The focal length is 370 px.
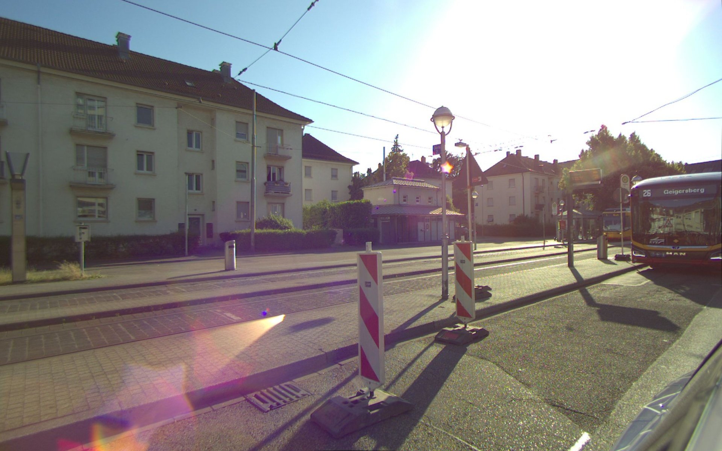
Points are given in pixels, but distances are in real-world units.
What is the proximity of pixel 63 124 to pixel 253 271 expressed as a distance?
54.9 feet

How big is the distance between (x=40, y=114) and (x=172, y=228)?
353 inches

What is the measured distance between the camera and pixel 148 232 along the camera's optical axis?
77.6ft

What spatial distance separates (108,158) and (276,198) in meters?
11.4

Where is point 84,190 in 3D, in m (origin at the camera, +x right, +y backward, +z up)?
(-15.66, -21.54, 1.71)

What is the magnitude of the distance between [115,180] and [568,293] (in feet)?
79.7

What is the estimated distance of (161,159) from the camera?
2424 centimetres

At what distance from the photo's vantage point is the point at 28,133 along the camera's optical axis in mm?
19974

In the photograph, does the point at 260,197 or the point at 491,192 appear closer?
the point at 260,197

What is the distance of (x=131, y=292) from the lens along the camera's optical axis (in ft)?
31.1

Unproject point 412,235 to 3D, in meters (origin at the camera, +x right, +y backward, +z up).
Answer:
(5.31, -35.24, -1.28)

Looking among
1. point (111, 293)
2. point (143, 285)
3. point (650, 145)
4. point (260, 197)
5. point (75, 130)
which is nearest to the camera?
point (111, 293)

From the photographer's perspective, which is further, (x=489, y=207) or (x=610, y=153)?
(x=489, y=207)

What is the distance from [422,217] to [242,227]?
1642 cm

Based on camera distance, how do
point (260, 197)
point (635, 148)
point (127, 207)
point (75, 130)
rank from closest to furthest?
1. point (75, 130)
2. point (127, 207)
3. point (260, 197)
4. point (635, 148)

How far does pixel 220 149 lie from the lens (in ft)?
88.1

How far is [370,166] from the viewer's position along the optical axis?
155 ft

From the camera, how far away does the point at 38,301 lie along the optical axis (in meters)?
8.37

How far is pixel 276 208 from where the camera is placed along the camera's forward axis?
29.9m

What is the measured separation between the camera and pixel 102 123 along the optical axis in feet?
73.3

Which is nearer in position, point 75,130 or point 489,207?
point 75,130

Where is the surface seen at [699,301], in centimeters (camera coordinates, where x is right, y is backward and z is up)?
(674, -733, -152)

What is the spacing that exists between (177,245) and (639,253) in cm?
2161
